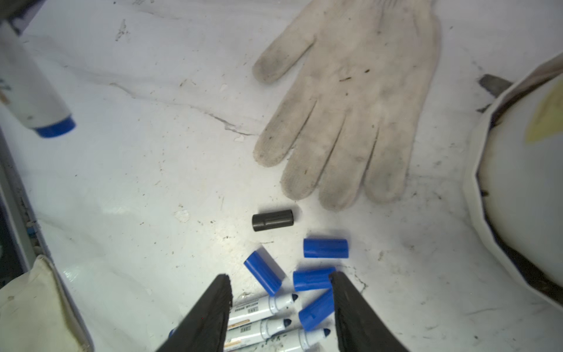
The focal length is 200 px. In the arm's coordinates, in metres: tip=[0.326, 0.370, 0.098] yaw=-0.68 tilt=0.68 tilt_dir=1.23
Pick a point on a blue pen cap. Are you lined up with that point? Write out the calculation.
Blue pen cap: pixel (255, 263)
Going straight down, the gripper lands at: (298, 249)
Error right in the picture ≈ -0.036 m
Error up in the picture ≈ -0.011 m
Picture right, in the arm's axes = (cos(yaw), sin(yaw)) = (cos(-0.68), sin(-0.68)) = (0.778, -0.629)
Picture up, in the arm's axes = (-sin(yaw), cos(yaw)) = (0.629, 0.778)
Move = error right · picture right + error up · picture up = -0.036 · (0.778, -0.629) + (-0.011) · (0.629, 0.778) = (-0.035, 0.014) m
Goal = tip + move = (0.326, 0.370) + (-0.035, 0.014) = (0.291, 0.384) m
Length of the move = √((-0.035)² + 0.014²) = 0.038 m
Lined up (within 0.02 m)? 0.038 ≥ 0.02, so no
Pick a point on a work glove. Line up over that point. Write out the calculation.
Work glove: pixel (350, 106)
Going straight down, the gripper lands at: (298, 249)
Error right in the picture ≈ 0.046 m
Error up in the picture ≈ 0.108 m
Picture right, in the arm's axes = (cos(yaw), sin(yaw)) = (cos(-0.68), sin(-0.68)) = (0.778, -0.629)
Picture up, in the arm's axes = (-sin(yaw), cos(yaw)) = (0.629, 0.778)
Move = error right · picture right + error up · picture up = 0.046 · (0.778, -0.629) + 0.108 · (0.629, 0.778) = (0.104, 0.055) m
Goal = tip + move = (0.326, 0.370) + (0.104, 0.055) = (0.430, 0.425) m
Length of the move = √(0.104² + 0.055²) = 0.118 m
Lined up already (within 0.02 m)? 0.118 ≥ 0.02, so no
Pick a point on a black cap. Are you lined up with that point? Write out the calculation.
Black cap: pixel (278, 219)
Going straight down, the gripper lands at: (298, 249)
Error right in the picture ≈ -0.015 m
Error up in the picture ≈ 0.023 m
Picture right, in the arm's axes = (cos(yaw), sin(yaw)) = (cos(-0.68), sin(-0.68)) = (0.778, -0.629)
Picture up, in the arm's axes = (-sin(yaw), cos(yaw)) = (0.629, 0.778)
Move = error right · picture right + error up · picture up = -0.015 · (0.778, -0.629) + 0.023 · (0.629, 0.778) = (0.003, 0.027) m
Goal = tip + move = (0.326, 0.370) + (0.003, 0.027) = (0.329, 0.397) m
Length of the move = √(0.003² + 0.027²) = 0.027 m
Lined up (within 0.02 m)? 0.027 ≥ 0.02, so no
